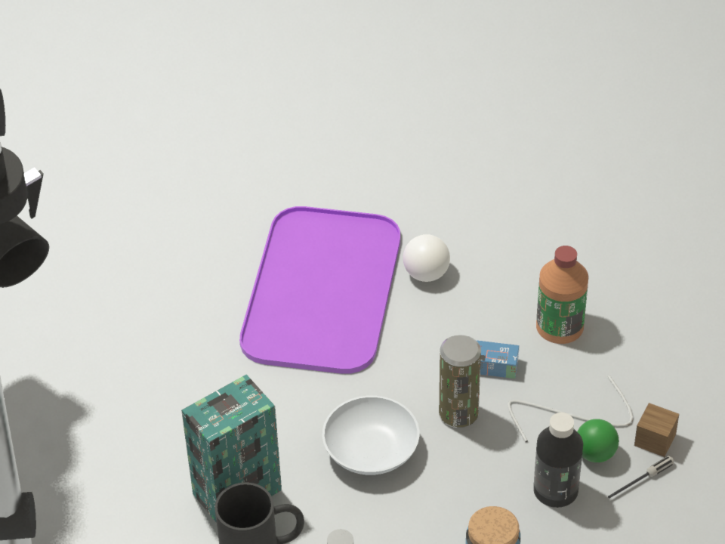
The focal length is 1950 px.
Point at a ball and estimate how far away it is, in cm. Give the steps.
Pixel: (426, 258)
Opposite edges: (426, 234), (426, 281)
Size in the image = 281 - 234 = 47 px
Physical size ~ 6.6 cm
Distance from the camera = focal length * physical size / size in the image = 1950 * 6.6 / 47 = 273.8 cm
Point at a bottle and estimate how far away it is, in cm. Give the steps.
Pixel: (558, 462)
Opposite edges: (535, 458), (581, 461)
Size in the image = sqrt((581 - 535)**2 + (461 - 458)**2) = 46 px
Physical size ~ 5.7 cm
Distance from the camera = focal length * physical size / size in the image = 1950 * 5.7 / 46 = 241.6 cm
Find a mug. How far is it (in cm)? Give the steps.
Pixel: (251, 516)
Opposite edges: (215, 513), (302, 513)
Size in the image = 302 - 215 = 87 px
Physical size ~ 10.7 cm
Distance from the camera = focal length * physical size / size in the image = 1950 * 10.7 / 87 = 239.8 cm
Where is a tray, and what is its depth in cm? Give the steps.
Pixel: (321, 290)
Opposite edges: (256, 275), (385, 303)
Size in the image = sqrt((385 - 256)**2 + (303 - 275)**2) = 132 px
Physical size ~ 19.2 cm
Distance from the camera = focal length * physical size / size in the image = 1950 * 19.2 / 132 = 283.6 cm
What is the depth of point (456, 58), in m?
3.10
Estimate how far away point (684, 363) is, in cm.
265.2
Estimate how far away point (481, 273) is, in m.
2.77
